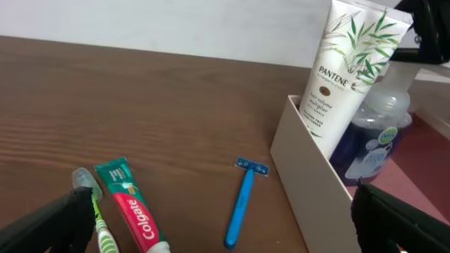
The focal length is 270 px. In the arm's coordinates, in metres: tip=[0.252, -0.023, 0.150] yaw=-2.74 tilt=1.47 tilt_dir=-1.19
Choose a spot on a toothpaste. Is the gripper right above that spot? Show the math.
Toothpaste: at (113, 170)
Spot straight below the gripper: below the picture
Error right in the picture ≈ -0.087 m
Error up in the picture ≈ 0.145 m
Picture right, in the arm's axes = (cos(yaw), sin(yaw)) = (cos(-2.74), sin(-2.74)) = (-0.920, -0.391)
Picture up, in the arm's axes = (-sin(yaw), cos(yaw)) = (0.391, -0.920)
Move = error right × picture right + error up × picture up = -0.087 × (-0.920, -0.391) + 0.145 × (0.391, -0.920) = (0.137, -0.099) m
Target = tip + move = (0.252, -0.023) + (0.137, -0.099) = (0.389, -0.122) m
Distance to move = √(0.137² + (-0.099)²) = 0.169 m
Lined up (within 0.02 m)? 0.169 ≥ 0.02, so no
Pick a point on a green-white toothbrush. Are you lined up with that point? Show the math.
Green-white toothbrush: at (83, 179)
Spot straight below the gripper: below the picture
Error right in the picture ≈ -0.107 m
Error up in the picture ≈ 0.119 m
Picture right, in the arm's axes = (cos(yaw), sin(yaw)) = (cos(-2.74), sin(-2.74)) = (-0.920, -0.391)
Picture up, in the arm's axes = (-sin(yaw), cos(yaw)) = (0.391, -0.920)
Move = error right × picture right + error up × picture up = -0.107 × (-0.920, -0.391) + 0.119 × (0.391, -0.920) = (0.145, -0.068) m
Target = tip + move = (0.252, -0.023) + (0.145, -0.068) = (0.397, -0.091) m
Distance to move = √(0.145² + (-0.068)²) = 0.160 m
Lined up (within 0.02 m)? 0.160 ≥ 0.02, so no
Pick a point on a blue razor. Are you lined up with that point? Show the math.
Blue razor: at (250, 165)
Spot straight below the gripper: below the picture
Error right in the picture ≈ 0.068 m
Error up in the picture ≈ 0.182 m
Picture right, in the arm's axes = (cos(yaw), sin(yaw)) = (cos(-2.74), sin(-2.74)) = (-0.920, -0.391)
Picture up, in the arm's axes = (-sin(yaw), cos(yaw)) = (0.391, -0.920)
Move = error right × picture right + error up × picture up = 0.068 × (-0.920, -0.391) + 0.182 × (0.391, -0.920) = (0.009, -0.194) m
Target = tip + move = (0.252, -0.023) + (0.009, -0.194) = (0.261, -0.217) m
Distance to move = √(0.009² + (-0.194)²) = 0.194 m
Lined up (within 0.02 m)? 0.194 ≥ 0.02, so no
